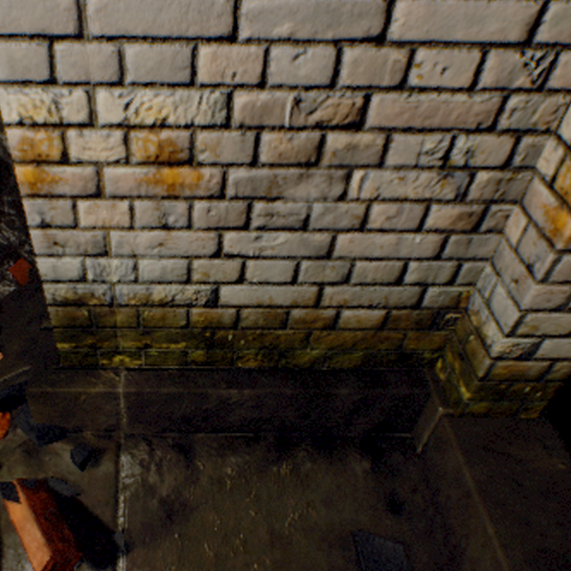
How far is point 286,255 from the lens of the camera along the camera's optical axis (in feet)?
5.31

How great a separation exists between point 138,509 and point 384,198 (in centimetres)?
124

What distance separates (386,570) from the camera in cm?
178

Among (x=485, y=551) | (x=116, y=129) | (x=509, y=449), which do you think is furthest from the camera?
(x=509, y=449)

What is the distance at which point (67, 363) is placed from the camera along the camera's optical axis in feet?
5.78

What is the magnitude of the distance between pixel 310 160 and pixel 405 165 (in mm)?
239

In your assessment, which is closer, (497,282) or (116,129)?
(116,129)

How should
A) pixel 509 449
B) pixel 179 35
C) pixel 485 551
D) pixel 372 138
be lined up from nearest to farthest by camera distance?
pixel 179 35 < pixel 372 138 < pixel 485 551 < pixel 509 449

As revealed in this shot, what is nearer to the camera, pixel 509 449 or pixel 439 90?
pixel 439 90

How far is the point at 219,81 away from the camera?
1292mm

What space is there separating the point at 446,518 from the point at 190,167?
4.34 feet

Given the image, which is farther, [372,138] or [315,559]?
[315,559]

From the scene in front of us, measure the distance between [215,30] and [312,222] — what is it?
539 millimetres

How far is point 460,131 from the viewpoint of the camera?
1467 mm

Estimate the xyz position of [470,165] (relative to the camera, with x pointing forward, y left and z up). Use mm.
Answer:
(1531, -440, 280)

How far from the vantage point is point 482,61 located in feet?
4.50

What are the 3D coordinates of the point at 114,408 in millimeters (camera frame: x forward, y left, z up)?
(1774, 587, -422)

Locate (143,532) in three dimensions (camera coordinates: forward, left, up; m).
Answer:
(1.71, 0.48, -0.83)

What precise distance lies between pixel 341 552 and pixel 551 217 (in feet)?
3.89

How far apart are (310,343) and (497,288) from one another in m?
0.56

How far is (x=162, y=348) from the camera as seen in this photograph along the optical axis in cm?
178

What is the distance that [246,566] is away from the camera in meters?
1.73

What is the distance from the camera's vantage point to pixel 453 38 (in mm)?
1330
